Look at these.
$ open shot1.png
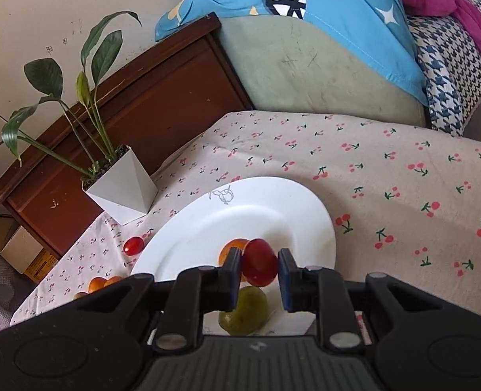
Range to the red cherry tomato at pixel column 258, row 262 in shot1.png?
Approximately 131 millimeters
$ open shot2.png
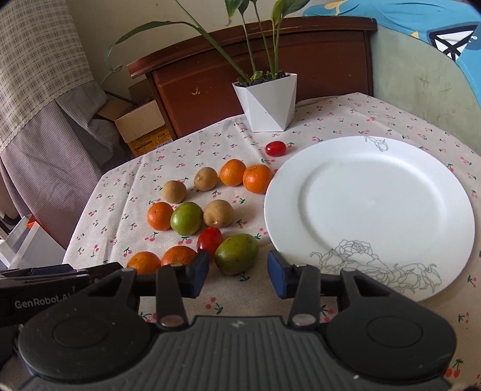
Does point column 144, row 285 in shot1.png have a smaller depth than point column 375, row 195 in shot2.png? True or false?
True
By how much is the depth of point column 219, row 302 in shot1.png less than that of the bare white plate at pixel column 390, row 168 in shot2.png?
102 millimeters
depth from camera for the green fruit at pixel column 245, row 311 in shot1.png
Approximately 173 millimeters
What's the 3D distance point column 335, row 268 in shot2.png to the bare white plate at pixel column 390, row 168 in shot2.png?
Approximately 142 millimeters
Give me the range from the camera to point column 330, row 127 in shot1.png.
Approximately 314 millimeters
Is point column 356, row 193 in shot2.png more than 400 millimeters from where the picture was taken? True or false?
False
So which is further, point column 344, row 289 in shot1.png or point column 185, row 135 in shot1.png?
Point column 185, row 135 in shot1.png
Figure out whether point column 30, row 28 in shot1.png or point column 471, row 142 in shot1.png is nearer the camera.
Point column 471, row 142 in shot1.png
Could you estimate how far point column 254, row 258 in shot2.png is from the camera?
Approximately 165 millimeters
